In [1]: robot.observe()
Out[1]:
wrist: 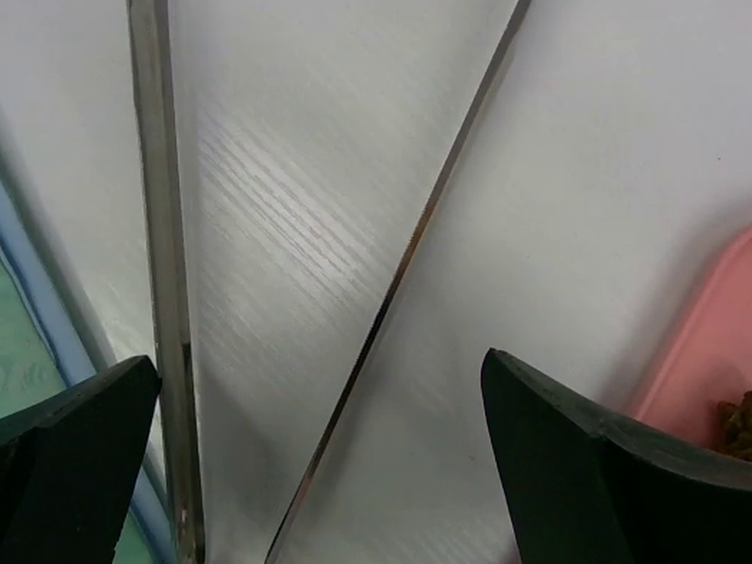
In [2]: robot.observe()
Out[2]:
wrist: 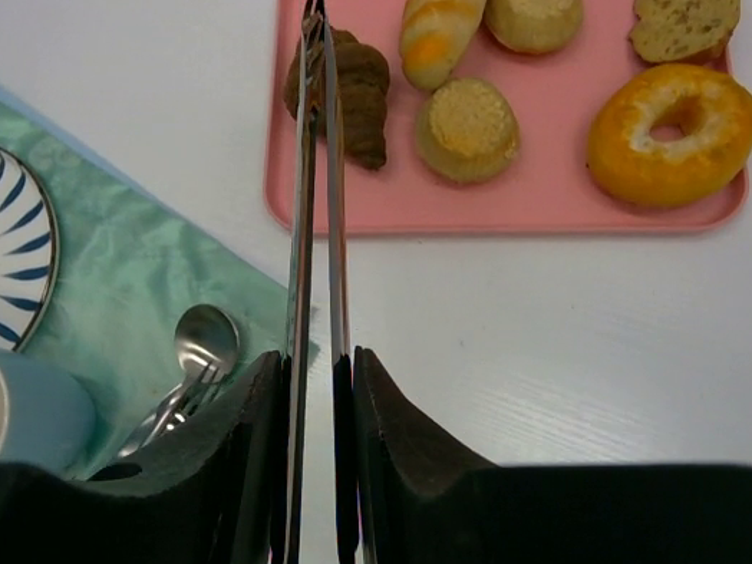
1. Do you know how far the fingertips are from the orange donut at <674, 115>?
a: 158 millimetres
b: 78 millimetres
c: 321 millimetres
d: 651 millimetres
c: 321 millimetres
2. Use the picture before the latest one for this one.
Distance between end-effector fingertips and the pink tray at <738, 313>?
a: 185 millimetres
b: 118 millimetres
b: 118 millimetres
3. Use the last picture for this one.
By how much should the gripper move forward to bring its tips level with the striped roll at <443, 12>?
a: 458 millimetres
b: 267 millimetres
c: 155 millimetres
b: 267 millimetres
